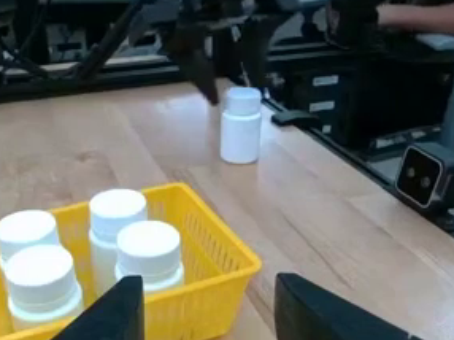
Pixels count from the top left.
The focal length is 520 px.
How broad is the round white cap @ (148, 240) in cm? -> 3.3
